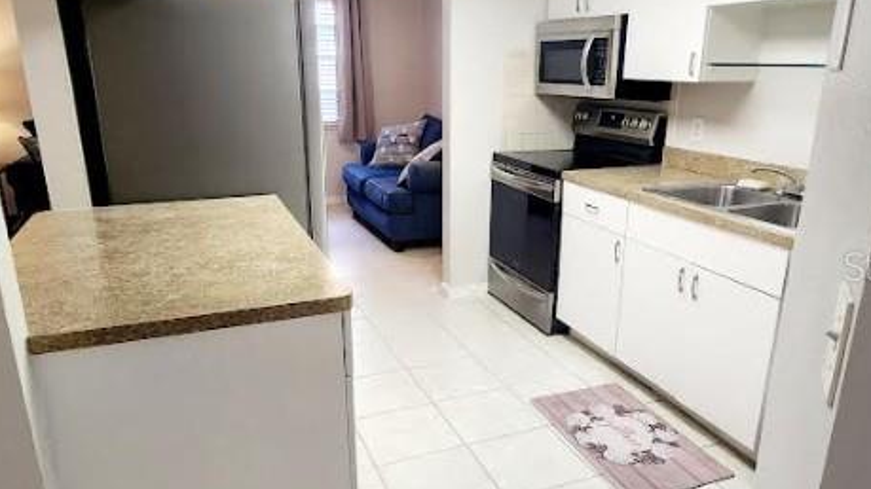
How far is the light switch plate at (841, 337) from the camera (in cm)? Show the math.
Edges: (856, 280), (826, 406)
True size ≈ 15.6 cm
Size in pixels = √((856 − 826)² + (406 − 280)²) = 130 px
Focal length ≈ 620 px
Depth = focal length × true size / size in pixels = 620 × 15.6 / 130 = 74.4 cm
